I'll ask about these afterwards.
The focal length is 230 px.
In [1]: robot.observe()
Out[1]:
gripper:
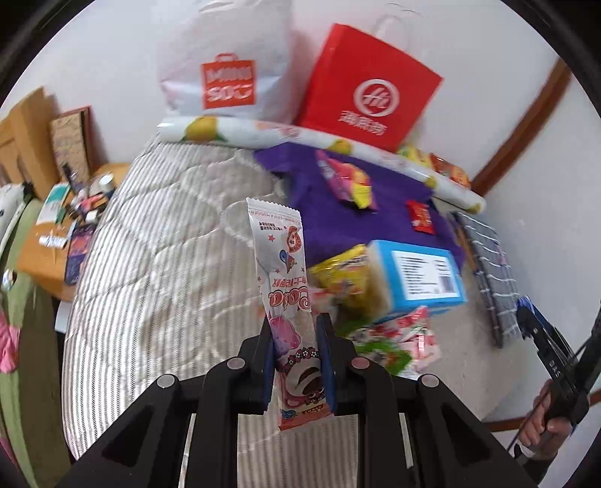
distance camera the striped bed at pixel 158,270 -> 0.223 m from the camera.
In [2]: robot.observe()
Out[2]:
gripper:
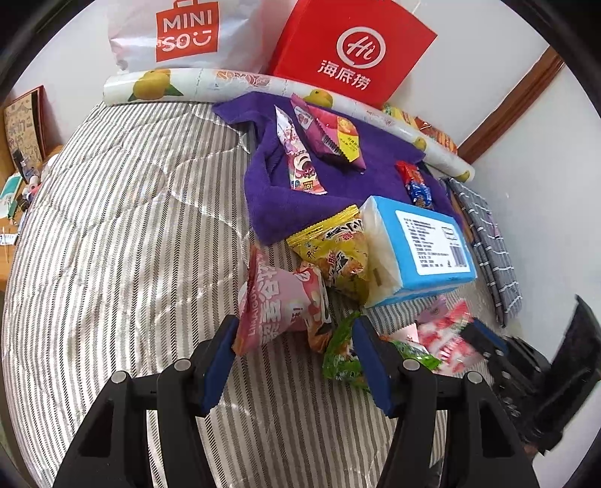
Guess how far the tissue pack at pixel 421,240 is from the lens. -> It's about 0.188 m away.
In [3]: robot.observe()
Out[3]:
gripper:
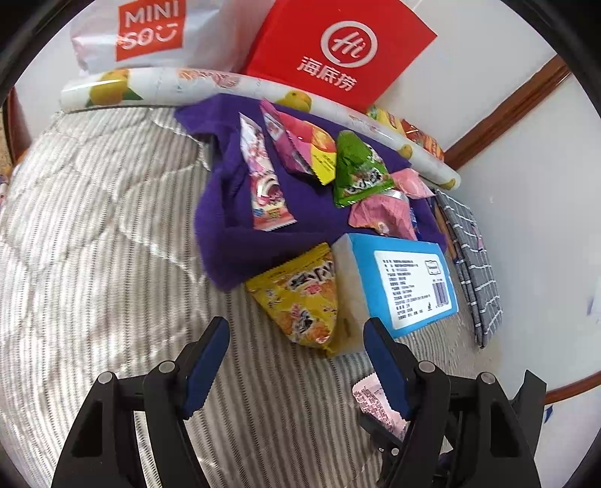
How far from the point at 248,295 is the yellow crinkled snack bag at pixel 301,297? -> Roughly 0.047 m in a straight line.
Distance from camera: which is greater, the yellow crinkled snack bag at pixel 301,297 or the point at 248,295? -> The point at 248,295 lies farther out.
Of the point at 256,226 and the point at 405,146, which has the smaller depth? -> the point at 256,226
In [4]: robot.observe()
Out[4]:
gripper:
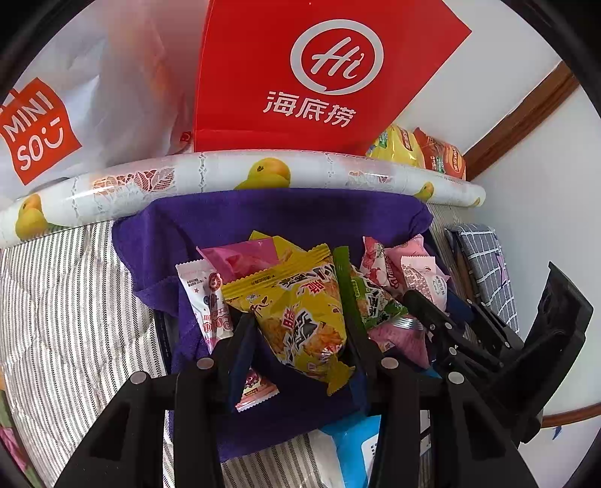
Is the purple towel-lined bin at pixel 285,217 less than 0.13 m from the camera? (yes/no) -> no
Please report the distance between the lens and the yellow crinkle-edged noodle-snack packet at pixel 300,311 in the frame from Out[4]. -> Close to 0.105 m.
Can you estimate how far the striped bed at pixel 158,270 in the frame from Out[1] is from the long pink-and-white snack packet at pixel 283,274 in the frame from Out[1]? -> roughly 0.194 m
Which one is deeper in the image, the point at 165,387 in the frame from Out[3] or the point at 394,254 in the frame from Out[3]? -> the point at 394,254 in the frame from Out[3]
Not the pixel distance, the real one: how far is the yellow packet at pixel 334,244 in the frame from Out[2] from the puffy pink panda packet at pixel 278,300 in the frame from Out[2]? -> It's about 0.076 m.
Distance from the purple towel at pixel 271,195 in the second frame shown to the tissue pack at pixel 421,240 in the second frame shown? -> Just about 0.138 m.
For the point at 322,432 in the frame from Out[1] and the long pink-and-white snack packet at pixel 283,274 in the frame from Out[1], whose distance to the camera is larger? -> the point at 322,432 in the frame from Out[1]
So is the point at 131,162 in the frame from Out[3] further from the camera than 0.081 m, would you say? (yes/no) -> yes
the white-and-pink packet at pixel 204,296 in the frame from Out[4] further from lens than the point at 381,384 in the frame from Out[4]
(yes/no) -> yes
